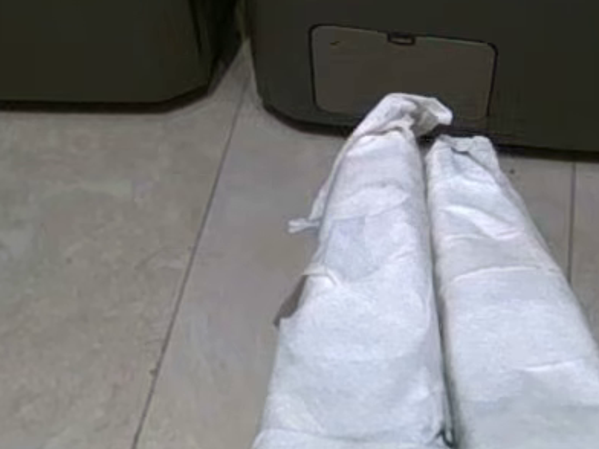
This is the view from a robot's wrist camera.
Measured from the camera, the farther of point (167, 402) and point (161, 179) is point (161, 179).
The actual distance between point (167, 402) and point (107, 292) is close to 125mm.
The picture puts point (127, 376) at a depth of 837mm.
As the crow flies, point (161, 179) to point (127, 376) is 212mm.
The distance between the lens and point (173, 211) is 939mm.
